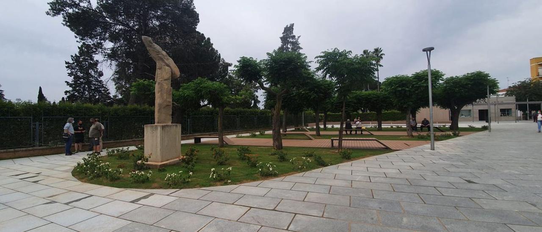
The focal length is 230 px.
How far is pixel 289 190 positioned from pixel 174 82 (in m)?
22.7

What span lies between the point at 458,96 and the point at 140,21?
3213cm

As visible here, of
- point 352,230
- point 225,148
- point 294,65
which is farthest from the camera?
point 225,148

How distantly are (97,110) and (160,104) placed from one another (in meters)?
8.36

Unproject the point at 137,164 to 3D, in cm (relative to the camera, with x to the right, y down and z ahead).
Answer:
(-374, 136, 649)

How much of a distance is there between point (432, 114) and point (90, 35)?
28161mm

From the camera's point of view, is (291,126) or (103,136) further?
(291,126)

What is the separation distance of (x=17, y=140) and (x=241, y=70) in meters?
10.2

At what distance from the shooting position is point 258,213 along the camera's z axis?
3.46 metres

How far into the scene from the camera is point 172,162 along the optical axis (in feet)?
23.4

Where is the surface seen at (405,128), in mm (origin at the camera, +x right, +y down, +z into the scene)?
(15310, 1427, 26484)

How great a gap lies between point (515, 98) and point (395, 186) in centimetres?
6230

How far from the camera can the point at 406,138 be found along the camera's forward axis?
15.7 m

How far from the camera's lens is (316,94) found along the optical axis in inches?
730

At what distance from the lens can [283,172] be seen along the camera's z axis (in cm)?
600

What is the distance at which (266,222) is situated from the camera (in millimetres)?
3135

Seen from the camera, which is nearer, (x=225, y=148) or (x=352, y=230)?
(x=352, y=230)

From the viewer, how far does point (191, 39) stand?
25141mm

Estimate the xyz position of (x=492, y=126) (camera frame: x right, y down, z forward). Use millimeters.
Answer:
(27094, 1322, 28391)

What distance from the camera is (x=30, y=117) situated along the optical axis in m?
10.5

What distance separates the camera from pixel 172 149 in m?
7.31

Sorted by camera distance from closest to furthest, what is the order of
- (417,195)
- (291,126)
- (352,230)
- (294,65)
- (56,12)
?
(352,230), (417,195), (294,65), (56,12), (291,126)

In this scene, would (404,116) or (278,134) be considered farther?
(404,116)
